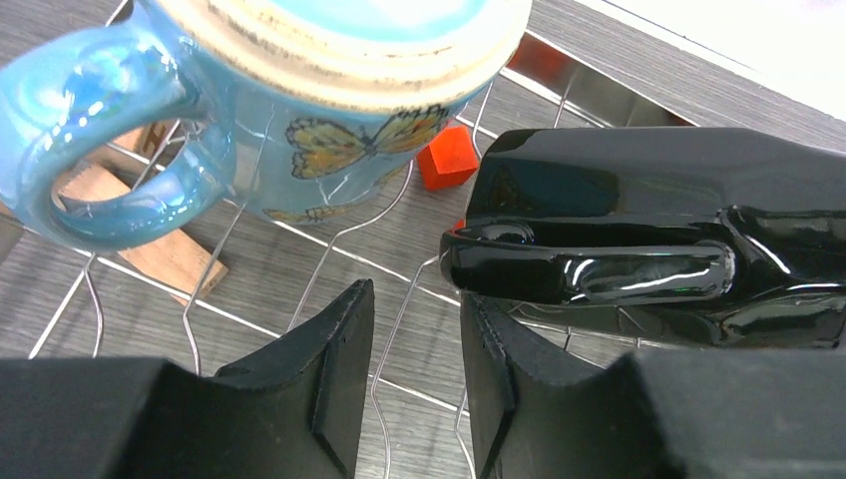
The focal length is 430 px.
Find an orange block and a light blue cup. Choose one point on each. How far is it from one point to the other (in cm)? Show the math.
Orange block: pixel (448, 162), depth ~ 22.6 cm
Light blue cup: pixel (318, 85), depth ~ 7.4 cm
Gap across the image ~ 3.5 cm
Depth gap = 22.6 - 7.4 = 15.2 cm
Distance = sqrt(gap across the image**2 + depth gap**2) = sqrt(3.5**2 + 15.2**2) = 15.6 cm
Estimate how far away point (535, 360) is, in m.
0.082
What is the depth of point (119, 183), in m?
0.198
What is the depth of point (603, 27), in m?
0.309
